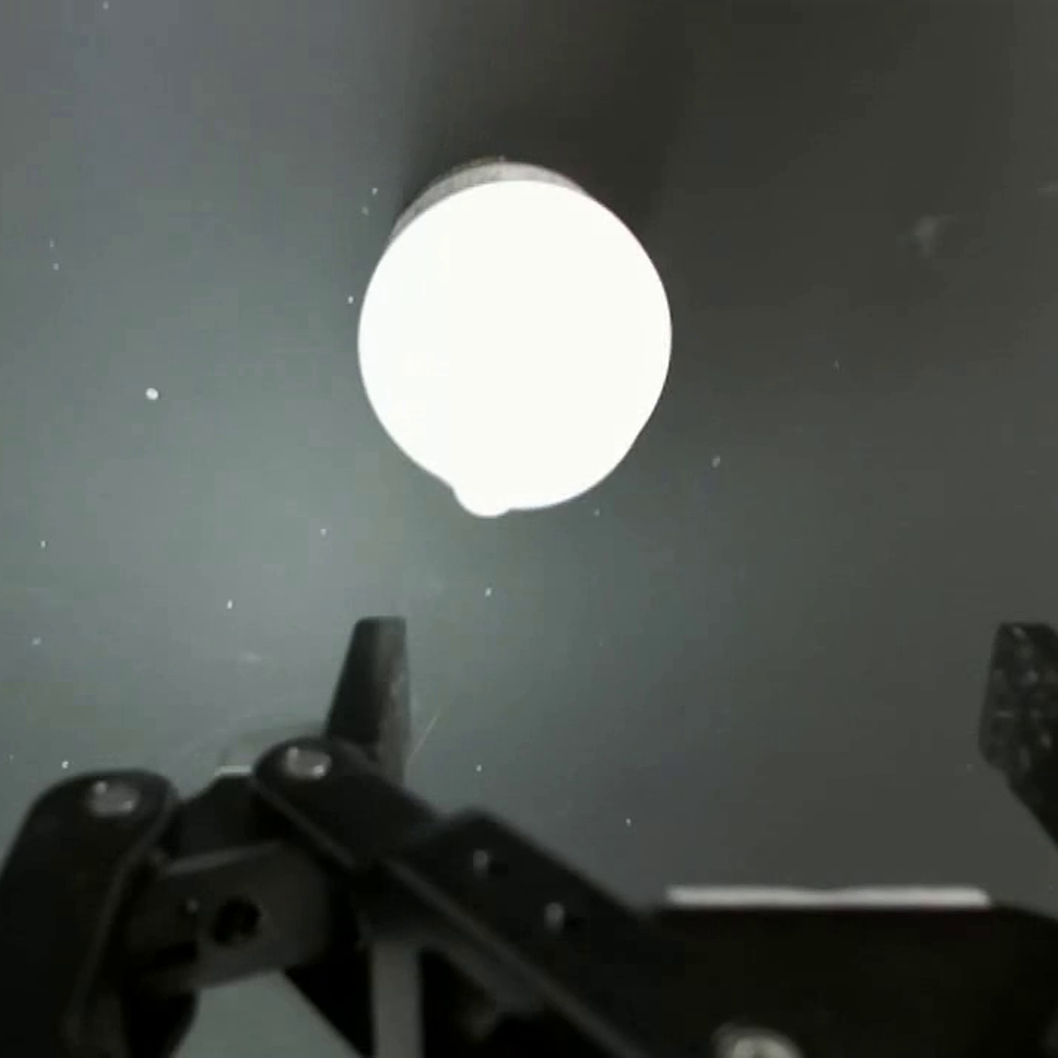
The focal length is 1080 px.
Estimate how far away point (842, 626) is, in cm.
30.3
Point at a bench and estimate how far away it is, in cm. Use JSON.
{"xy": [879, 441], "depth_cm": 28.1}
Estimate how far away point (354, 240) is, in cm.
25.5
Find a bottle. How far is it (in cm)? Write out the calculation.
Pixel: (515, 346)
Edges: (393, 229), (632, 445)
Span in the image = √((632 - 393)² + (445 - 229)²) = 322 px
Real span ≈ 5.6 cm
Depth = focal length · real span / span in the image = 1080 · 5.6 / 322 = 18.8 cm
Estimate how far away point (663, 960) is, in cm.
7.8
